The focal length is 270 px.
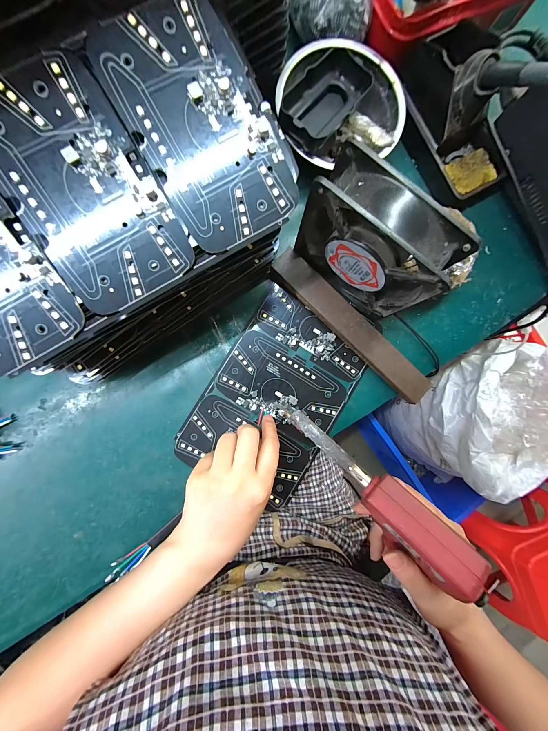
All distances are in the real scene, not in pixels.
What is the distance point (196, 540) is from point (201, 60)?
32.8 centimetres

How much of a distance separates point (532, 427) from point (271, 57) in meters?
0.86

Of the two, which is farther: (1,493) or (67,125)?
(1,493)

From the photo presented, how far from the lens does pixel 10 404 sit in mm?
265

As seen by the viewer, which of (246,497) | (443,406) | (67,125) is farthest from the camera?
(443,406)

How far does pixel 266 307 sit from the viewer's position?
28.9 cm

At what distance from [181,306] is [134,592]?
243 mm

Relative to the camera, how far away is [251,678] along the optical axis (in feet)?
0.56

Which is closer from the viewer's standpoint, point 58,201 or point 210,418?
point 58,201

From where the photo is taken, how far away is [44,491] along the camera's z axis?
26.7 cm

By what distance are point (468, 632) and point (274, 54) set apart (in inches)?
20.85

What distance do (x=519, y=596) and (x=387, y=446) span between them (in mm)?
513

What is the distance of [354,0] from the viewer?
0.812 ft

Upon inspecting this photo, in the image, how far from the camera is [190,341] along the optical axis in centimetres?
28.0

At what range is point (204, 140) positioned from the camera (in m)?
0.16

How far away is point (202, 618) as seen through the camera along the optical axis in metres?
0.20

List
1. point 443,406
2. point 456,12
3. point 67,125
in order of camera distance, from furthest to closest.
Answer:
point 443,406, point 456,12, point 67,125

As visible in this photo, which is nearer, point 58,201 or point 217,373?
point 58,201

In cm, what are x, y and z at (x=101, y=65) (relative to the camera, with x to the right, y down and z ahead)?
(-9.6, -16.7, 14.9)

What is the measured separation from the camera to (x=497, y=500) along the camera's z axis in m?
0.68

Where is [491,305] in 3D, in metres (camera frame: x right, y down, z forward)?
(0.250, -0.069, 0.307)

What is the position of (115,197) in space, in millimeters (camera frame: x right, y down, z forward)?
(-96, -101, 162)
